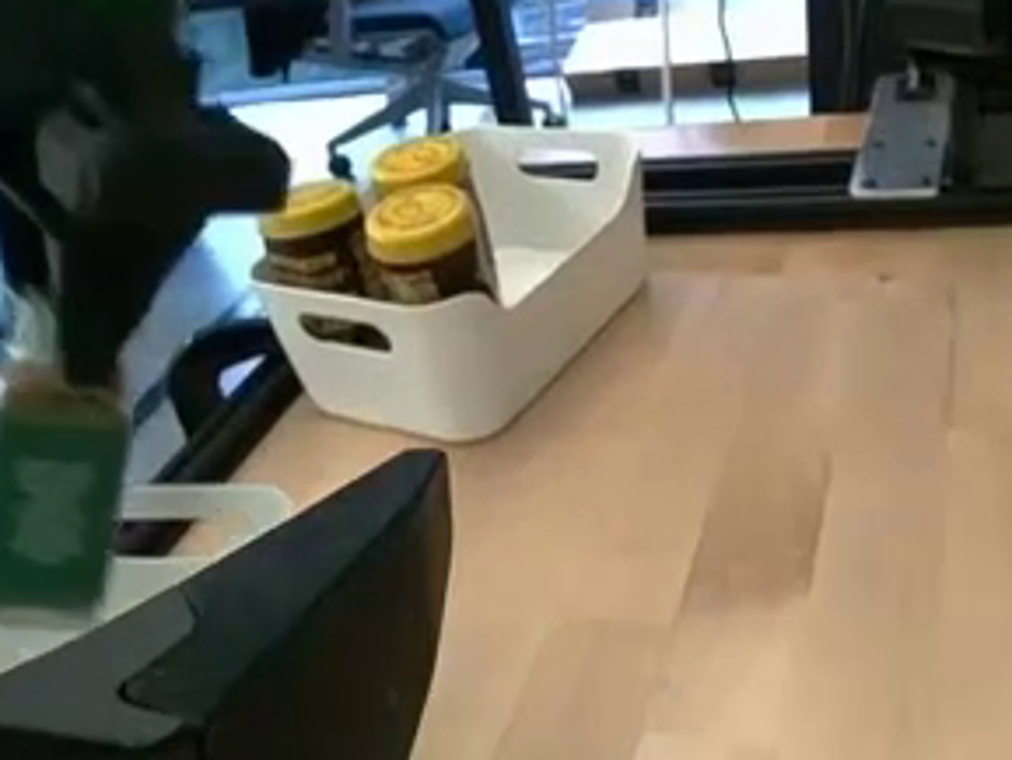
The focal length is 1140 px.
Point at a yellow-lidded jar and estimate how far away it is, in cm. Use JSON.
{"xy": [425, 250], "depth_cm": 50.1}
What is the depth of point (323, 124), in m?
3.40
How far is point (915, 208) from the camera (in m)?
0.64
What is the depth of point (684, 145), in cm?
77.7
